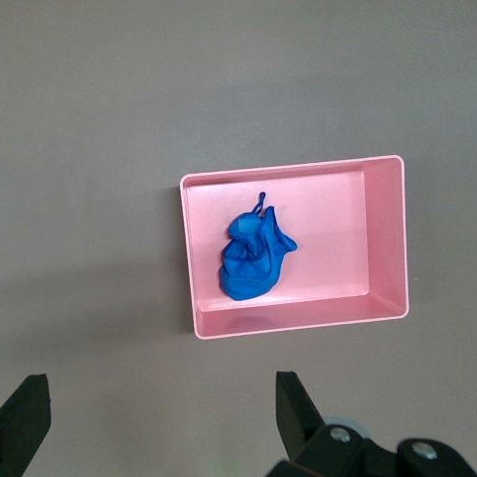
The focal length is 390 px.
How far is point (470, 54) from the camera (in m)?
0.613
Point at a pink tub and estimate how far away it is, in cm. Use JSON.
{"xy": [295, 325], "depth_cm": 58.2}
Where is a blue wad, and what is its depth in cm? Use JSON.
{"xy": [253, 255], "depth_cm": 62.6}
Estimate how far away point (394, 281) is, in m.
0.593
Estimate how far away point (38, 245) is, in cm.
64.0
